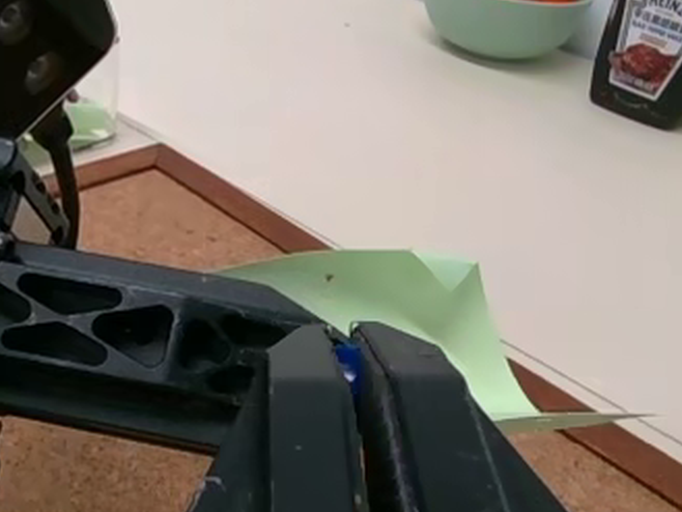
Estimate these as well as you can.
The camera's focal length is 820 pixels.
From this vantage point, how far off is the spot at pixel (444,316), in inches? Depth: 5.6in.
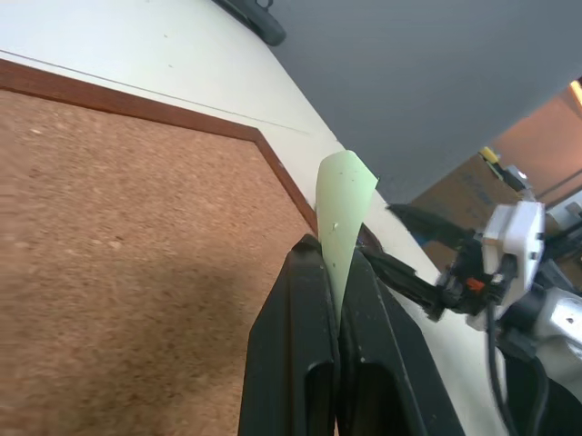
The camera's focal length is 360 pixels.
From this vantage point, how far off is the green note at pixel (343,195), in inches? Depth: 3.2in.
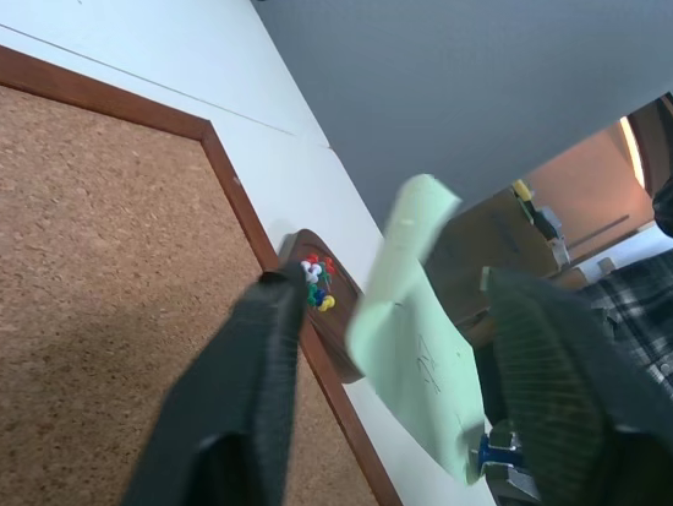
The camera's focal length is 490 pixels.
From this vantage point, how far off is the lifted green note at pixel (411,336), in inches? Depth: 4.6in.
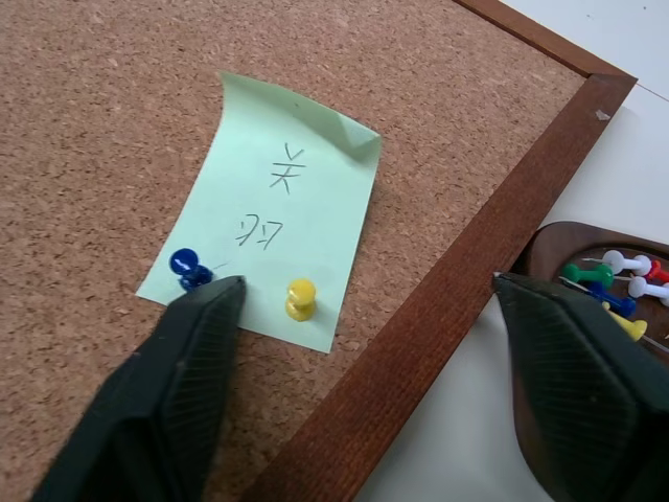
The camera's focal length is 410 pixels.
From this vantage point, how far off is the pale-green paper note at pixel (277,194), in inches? Depth: 4.9in.
